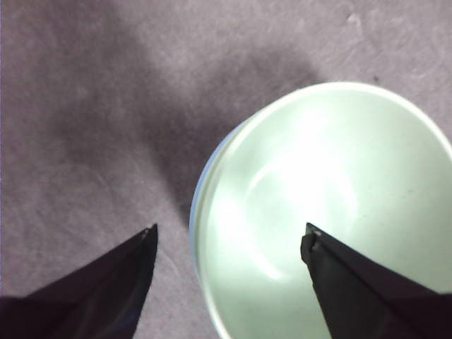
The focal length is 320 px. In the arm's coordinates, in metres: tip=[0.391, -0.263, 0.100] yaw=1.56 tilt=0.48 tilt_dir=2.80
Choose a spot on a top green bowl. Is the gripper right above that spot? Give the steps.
Top green bowl: at (324, 198)
Spot straight below the gripper: (215, 224)
Error right in the image ≈ 0.078 m
Error up in the image ≈ 0.016 m
Image right, in the arm's axes = (cos(yaw), sin(yaw)) = (cos(1.56), sin(1.56)) = (0.011, 1.000)
Image up, in the arm's axes = (-sin(yaw), cos(yaw)) = (-1.000, 0.011)
Move = error right × image right + error up × image up = 0.078 × (0.011, 1.000) + 0.016 × (-1.000, 0.011) = (-0.015, 0.078) m
Target = tip + move = (0.391, -0.263) + (-0.015, 0.078) = (0.376, -0.185) m
Length of the move = √((-0.015)² + 0.078²) = 0.079 m
Lined up (within 0.02 m)? 0.079 ≥ 0.02, so no
